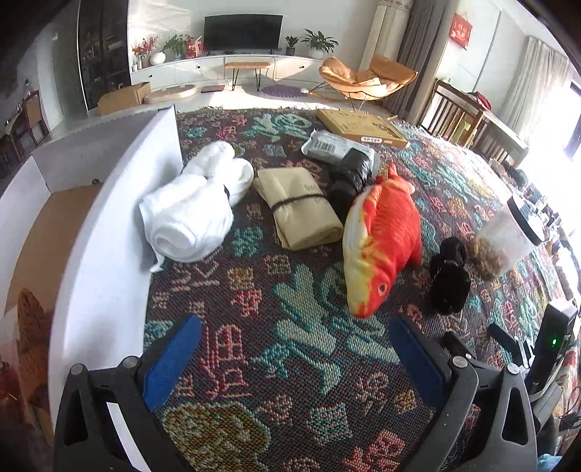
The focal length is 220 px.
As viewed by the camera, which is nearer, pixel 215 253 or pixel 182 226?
pixel 182 226

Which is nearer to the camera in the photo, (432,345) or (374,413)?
(432,345)

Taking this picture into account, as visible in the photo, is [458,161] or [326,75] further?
[326,75]

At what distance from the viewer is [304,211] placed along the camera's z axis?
0.226 meters

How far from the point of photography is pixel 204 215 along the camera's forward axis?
17.8 cm

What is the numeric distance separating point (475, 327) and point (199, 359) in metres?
0.322

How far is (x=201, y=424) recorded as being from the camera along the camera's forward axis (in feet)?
0.414

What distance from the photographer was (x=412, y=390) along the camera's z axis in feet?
0.537

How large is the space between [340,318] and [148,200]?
202 millimetres

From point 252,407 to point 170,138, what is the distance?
0.296 metres

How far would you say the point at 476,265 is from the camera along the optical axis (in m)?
0.266

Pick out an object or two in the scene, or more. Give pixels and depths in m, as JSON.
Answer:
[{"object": "orange plush fish", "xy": [381, 247], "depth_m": 0.196}, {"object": "patterned cloth", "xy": [291, 345], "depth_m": 0.179}, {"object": "white board", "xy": [109, 261], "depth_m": 0.115}, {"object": "rolled white towel", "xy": [196, 211], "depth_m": 0.172}]

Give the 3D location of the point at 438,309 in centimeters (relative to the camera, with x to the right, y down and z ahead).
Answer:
(16.3, 6.8, 20.9)

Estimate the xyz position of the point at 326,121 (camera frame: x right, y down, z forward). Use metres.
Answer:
(0.069, -0.269, 0.412)

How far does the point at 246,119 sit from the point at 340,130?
0.190m

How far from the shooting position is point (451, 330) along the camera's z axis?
0.203 m

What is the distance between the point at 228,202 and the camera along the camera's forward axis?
0.765 feet

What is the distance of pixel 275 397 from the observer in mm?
151
